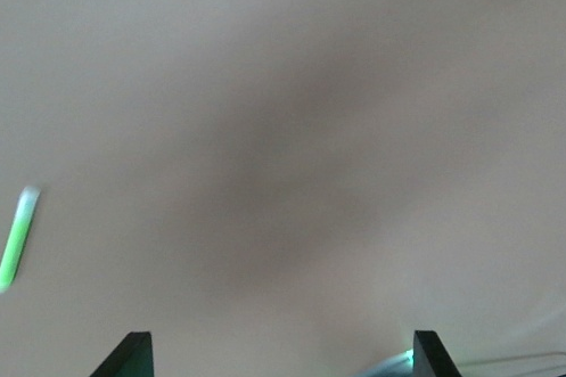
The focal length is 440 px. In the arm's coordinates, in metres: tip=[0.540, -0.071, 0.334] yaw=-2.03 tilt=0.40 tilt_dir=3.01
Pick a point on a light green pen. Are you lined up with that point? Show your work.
Light green pen: at (29, 197)
Where the gripper would land: (256, 89)
Offset right in the image ~ -0.252 m
Offset up in the image ~ -0.102 m
Image right, in the arm's axes = (cos(yaw), sin(yaw)) = (cos(-2.03), sin(-2.03)) = (-0.443, -0.896)
Image up, in the arm's axes = (-sin(yaw), cos(yaw)) = (0.896, -0.443)
Move = offset right * image right + offset up * image up = -0.252 * (-0.443, -0.896) + (-0.102) * (0.896, -0.443) = (0.020, 0.271) m
Goal = tip + move = (0.540, -0.071) + (0.020, 0.271) = (0.560, 0.200) m
Distance to move = sqrt(0.020**2 + 0.271**2) = 0.272 m
Lined up (within 0.02 m)? 0.272 >= 0.02, so no
